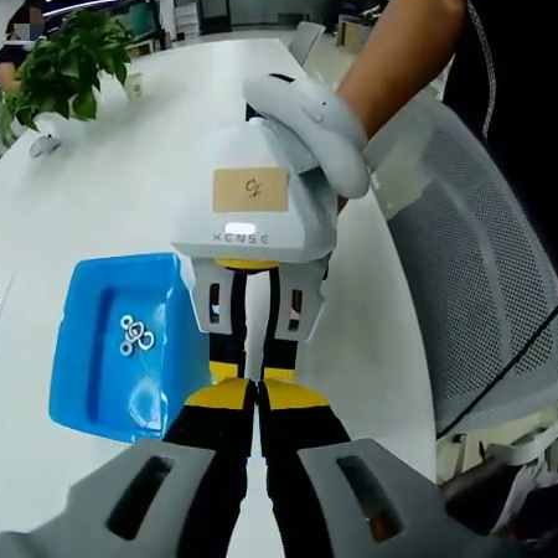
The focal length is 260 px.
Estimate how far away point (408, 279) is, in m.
0.329
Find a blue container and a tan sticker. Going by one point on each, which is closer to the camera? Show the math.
Blue container: at (107, 393), depth ≈ 20.7 cm
Tan sticker: at (251, 189), depth ≈ 8.5 cm
Compare the depths: 8.5 < 20.7
Closer to the camera: tan sticker
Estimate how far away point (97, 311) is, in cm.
25.1
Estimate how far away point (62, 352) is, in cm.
18.5
